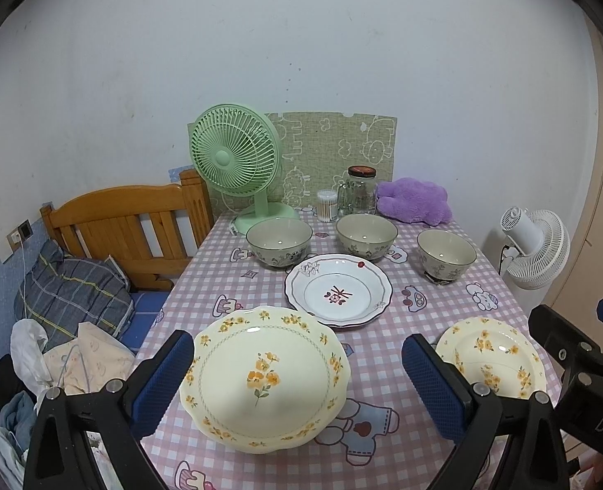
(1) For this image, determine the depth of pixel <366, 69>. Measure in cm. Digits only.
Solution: 54.4
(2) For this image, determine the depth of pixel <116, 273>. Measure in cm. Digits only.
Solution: 84.0
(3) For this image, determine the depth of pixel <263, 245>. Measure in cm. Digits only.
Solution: 51.1
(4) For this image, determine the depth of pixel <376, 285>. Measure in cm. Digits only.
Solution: 42.4
